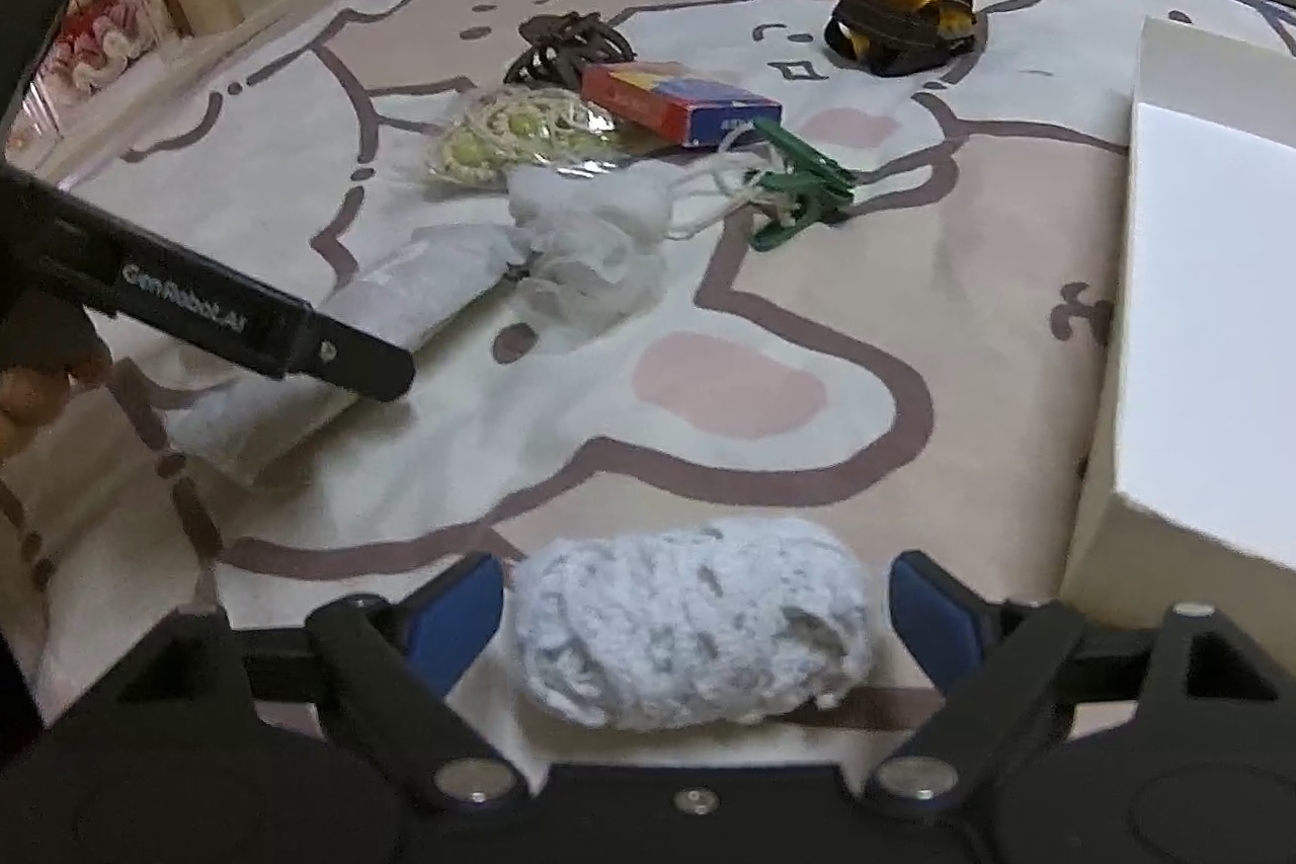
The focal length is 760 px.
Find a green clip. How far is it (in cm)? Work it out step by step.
Position in the image: (818, 183)
Endpoints: (760, 185), (853, 187)
Size in pixels = sqrt((853 - 760)^2 + (187 - 185)^2) = 93 px
True size: about 3.7 cm
Depth = focal length * true size / size in pixels = 760 * 3.7 / 93 = 30.2 cm
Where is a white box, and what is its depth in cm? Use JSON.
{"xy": [1291, 467], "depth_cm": 18.5}
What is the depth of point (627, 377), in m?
0.243
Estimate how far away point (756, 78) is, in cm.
40.1
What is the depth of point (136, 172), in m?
0.395
